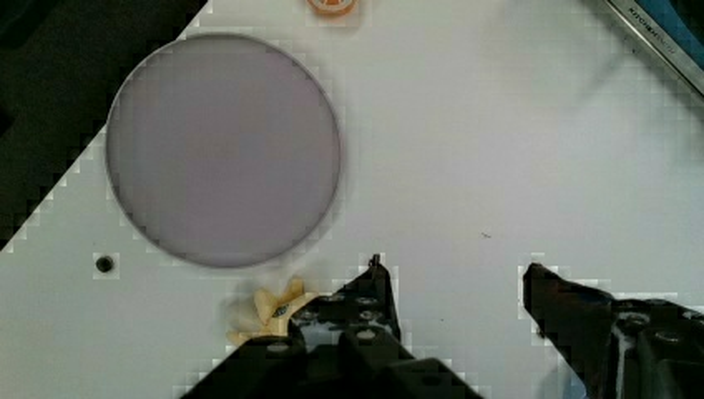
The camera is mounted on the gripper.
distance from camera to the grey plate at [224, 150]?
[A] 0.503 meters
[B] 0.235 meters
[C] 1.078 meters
[A] 0.503 meters
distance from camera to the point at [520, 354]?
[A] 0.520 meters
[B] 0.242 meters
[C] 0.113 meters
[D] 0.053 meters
[A] 0.520 meters
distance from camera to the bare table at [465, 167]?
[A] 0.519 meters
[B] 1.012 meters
[A] 0.519 meters
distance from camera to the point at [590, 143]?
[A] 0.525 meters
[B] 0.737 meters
[A] 0.525 meters
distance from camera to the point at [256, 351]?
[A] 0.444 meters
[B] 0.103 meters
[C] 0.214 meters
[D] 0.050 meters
[B] 0.103 meters
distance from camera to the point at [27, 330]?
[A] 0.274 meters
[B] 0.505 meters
[B] 0.505 meters
